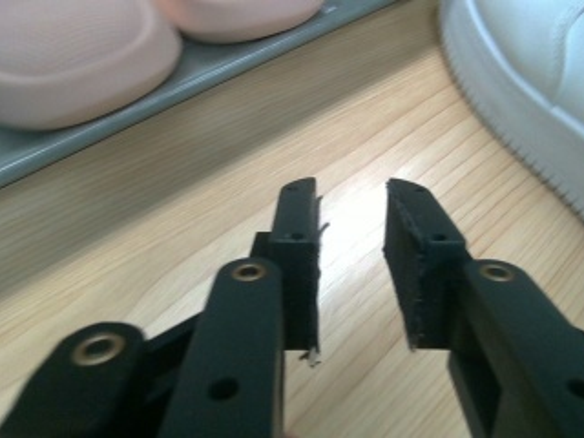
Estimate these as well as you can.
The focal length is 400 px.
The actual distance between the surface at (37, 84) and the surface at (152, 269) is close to 8 cm.
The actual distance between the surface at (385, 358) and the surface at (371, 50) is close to 17 cm.
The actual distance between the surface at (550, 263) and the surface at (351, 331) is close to 9 cm.
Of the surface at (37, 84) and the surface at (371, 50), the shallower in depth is the surface at (37, 84).
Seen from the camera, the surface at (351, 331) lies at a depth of 15 cm.
